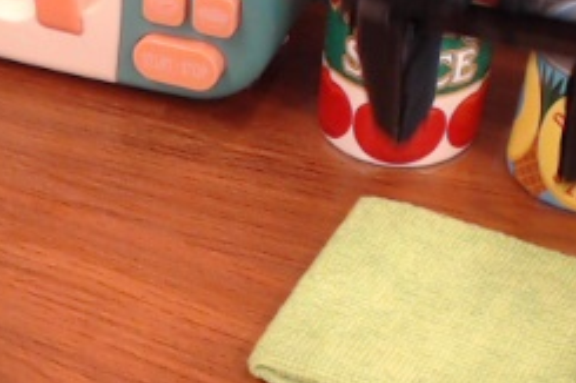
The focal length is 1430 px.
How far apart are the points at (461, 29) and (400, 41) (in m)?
0.018
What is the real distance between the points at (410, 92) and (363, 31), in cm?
2.7
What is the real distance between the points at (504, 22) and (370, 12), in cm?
3.8
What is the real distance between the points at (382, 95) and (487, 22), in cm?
4.0
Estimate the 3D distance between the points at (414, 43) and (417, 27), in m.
0.006
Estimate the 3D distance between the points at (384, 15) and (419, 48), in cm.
2.3
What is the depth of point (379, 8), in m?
0.417
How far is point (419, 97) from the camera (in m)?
0.448
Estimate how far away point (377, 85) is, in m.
0.436
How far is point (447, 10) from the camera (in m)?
0.416
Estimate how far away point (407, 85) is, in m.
0.436
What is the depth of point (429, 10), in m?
0.418
